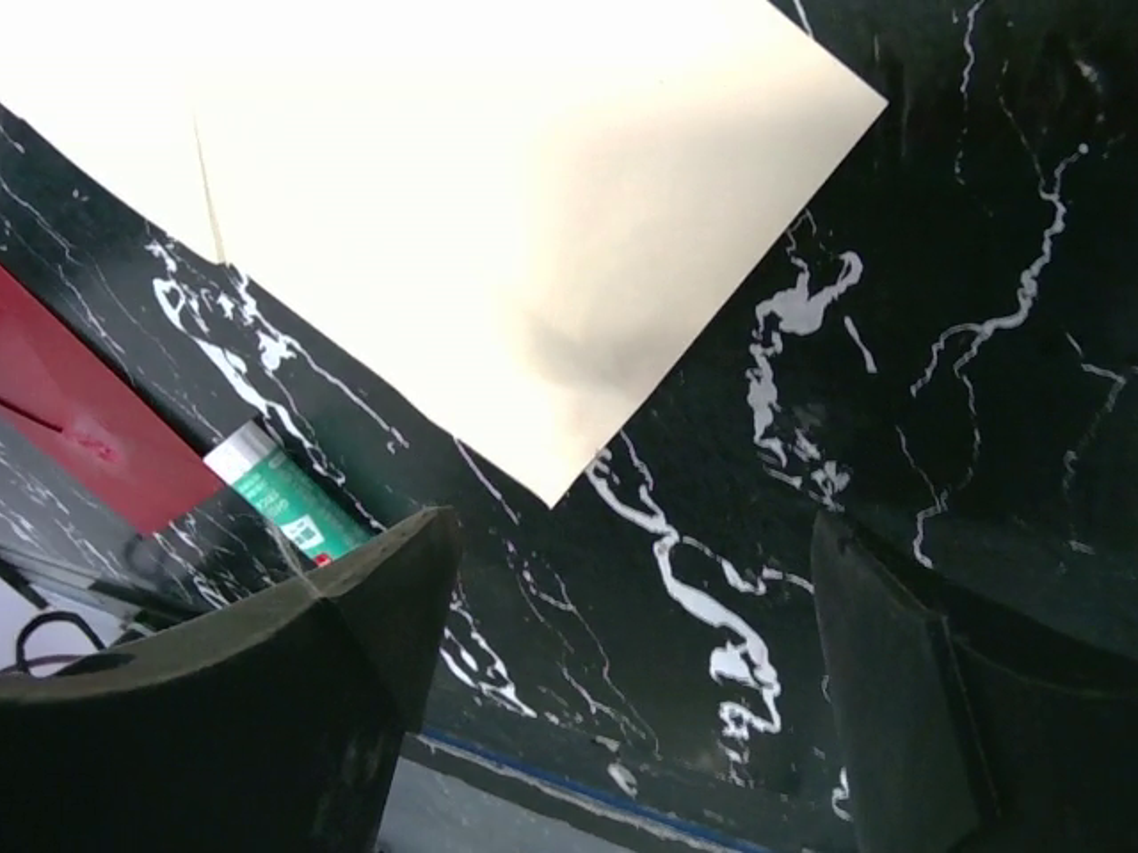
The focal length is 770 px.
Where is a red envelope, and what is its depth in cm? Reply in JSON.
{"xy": [22, 363], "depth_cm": 31.5}
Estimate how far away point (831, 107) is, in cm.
10.8
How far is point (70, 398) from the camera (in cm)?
31.4
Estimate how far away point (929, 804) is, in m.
0.083
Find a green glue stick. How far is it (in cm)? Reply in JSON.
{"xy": [246, 461], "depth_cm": 24.9}
